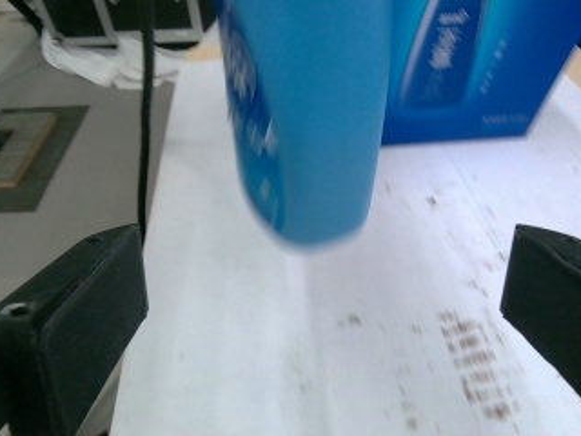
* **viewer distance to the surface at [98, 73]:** 174.6 centimetres.
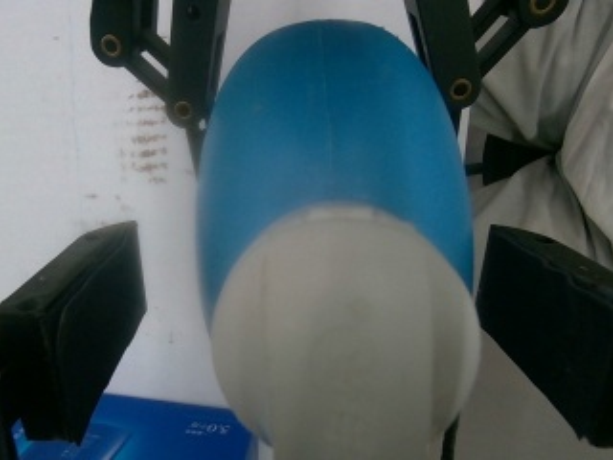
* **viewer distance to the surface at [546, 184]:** 46.3 centimetres.
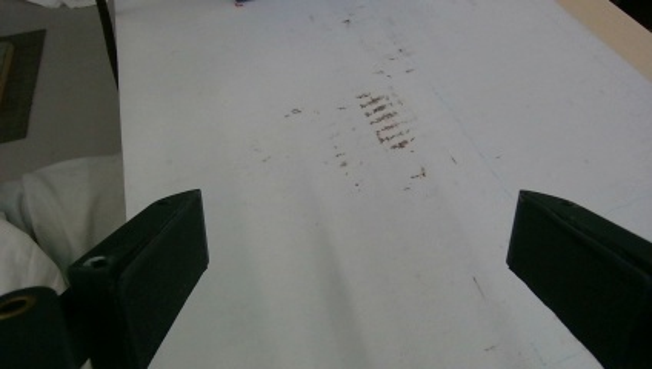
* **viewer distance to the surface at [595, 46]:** 35.3 centimetres.
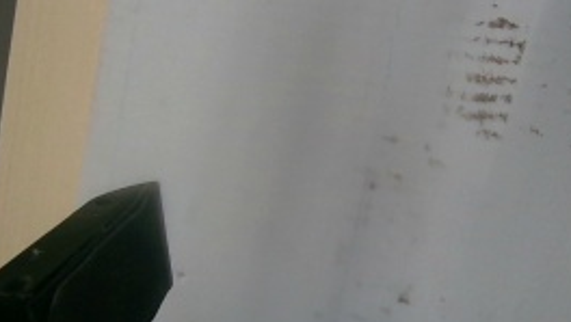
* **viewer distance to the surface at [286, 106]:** 31.3 centimetres.
